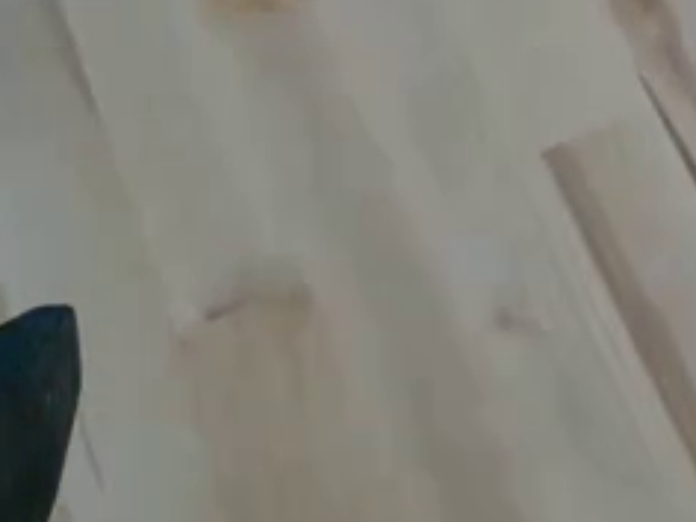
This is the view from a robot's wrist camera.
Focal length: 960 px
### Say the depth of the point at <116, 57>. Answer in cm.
32.1

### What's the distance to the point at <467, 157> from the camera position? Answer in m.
0.317

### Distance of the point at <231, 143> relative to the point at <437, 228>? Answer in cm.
7.3

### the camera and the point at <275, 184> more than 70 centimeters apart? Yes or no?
no

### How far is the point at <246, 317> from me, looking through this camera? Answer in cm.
30.1

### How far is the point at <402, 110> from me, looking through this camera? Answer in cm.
32.0

